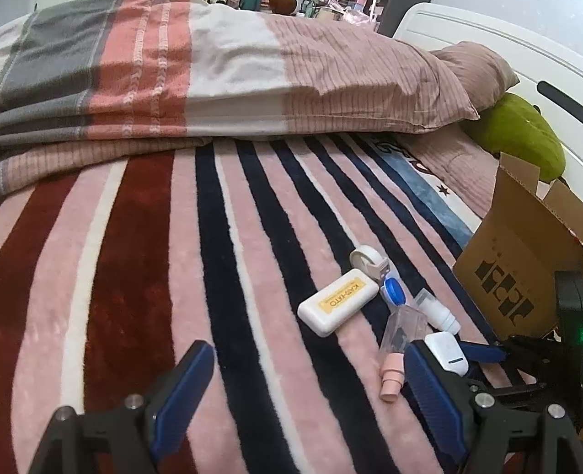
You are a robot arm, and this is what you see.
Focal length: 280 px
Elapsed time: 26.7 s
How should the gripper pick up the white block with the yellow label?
Grip it gently across its narrow sides.

If you stretched a string from the spot at <245, 218> straight to the striped blanket located at <136, 278>, how long would it be? Roughly is fine.
0.14 m

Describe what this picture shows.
A gripper reaches over a bed with striped bedding, where a white rounded block with a yellow label and several small plastic items lie near an open cardboard box.

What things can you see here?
Striped bedding, pillows, a green cushion, a white block with a yellow label, small plastic items, a cardboard box, a black device and gripper fingers.

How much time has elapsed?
The elapsed time is 26.7 seconds.

Does the camera see the spot at <348, 51> at a greater distance than the striped blanket located at <136, 278>?
Yep

